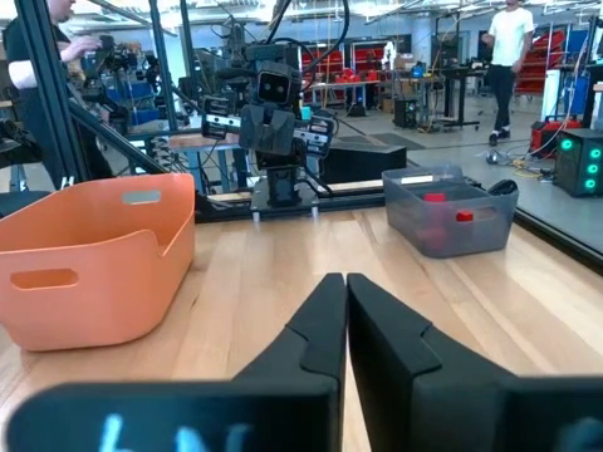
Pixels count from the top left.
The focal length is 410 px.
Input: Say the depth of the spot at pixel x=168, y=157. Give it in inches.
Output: 77.9 in from the camera.
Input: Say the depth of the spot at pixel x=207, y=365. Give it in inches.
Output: 14.2 in from the camera.
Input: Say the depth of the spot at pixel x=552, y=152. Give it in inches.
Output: 159.5 in from the camera.
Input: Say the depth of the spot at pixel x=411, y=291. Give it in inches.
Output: 18.1 in from the camera.
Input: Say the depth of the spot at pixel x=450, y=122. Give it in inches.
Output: 216.4 in from the camera.
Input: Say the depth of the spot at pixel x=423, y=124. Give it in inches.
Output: 214.2 in from the camera.
